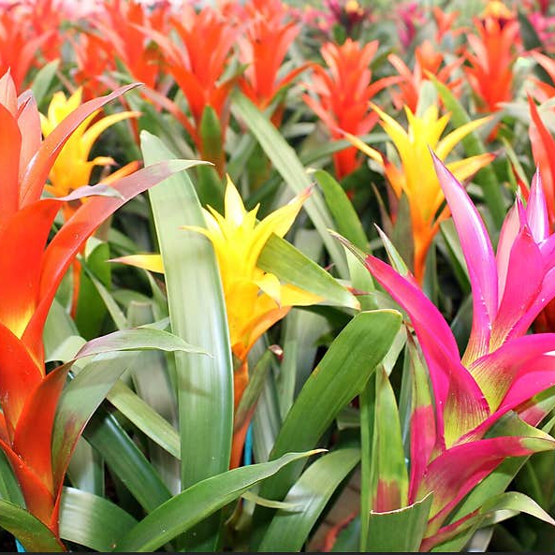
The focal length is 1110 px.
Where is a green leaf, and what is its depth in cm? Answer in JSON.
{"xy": [195, 328], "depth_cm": 73.7}
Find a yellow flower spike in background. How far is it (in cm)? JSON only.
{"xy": [245, 282], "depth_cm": 73.2}
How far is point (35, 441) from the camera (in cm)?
68.9
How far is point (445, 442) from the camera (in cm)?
67.6
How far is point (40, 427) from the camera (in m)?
0.69
